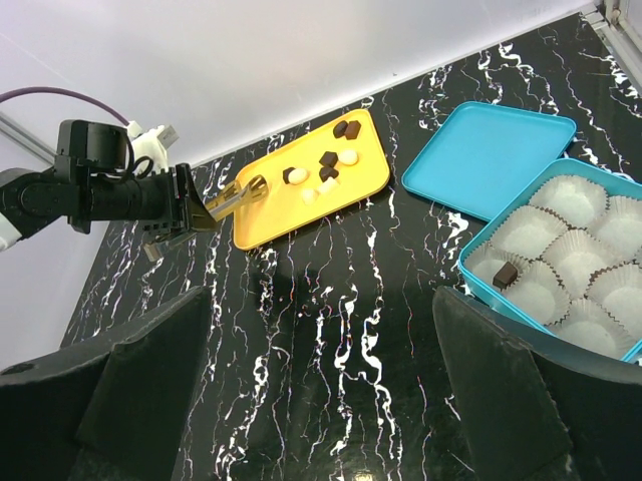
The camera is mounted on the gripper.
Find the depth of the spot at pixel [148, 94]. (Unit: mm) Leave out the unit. 818
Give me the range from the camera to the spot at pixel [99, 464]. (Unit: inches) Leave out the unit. 3.0
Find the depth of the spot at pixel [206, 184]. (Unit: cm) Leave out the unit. 89.1
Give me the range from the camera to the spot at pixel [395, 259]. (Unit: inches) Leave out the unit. 21.9
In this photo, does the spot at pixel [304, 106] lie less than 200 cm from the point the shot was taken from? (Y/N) Y
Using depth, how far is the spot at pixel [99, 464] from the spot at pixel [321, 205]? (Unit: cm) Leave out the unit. 61.2
